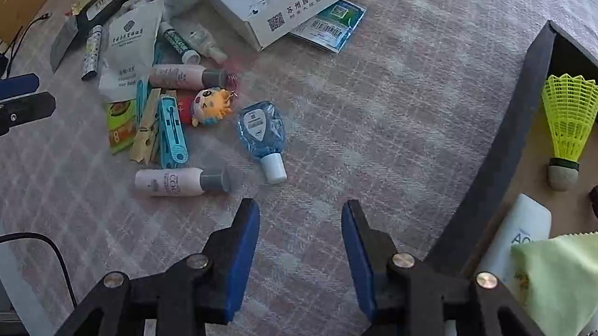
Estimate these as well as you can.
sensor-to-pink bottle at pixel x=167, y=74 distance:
21 cm
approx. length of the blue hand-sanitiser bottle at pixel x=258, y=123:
6 cm
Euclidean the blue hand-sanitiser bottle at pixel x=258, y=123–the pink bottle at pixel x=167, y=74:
9 cm
